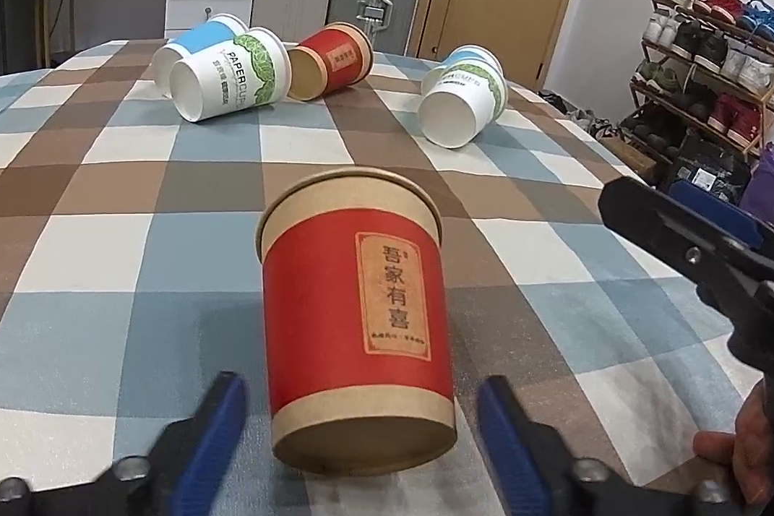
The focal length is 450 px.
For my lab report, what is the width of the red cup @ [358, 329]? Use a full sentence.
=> The red cup @ [358, 329] has a width of 6 cm.
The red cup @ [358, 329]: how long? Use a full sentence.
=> The length of the red cup @ [358, 329] is about 10 cm.
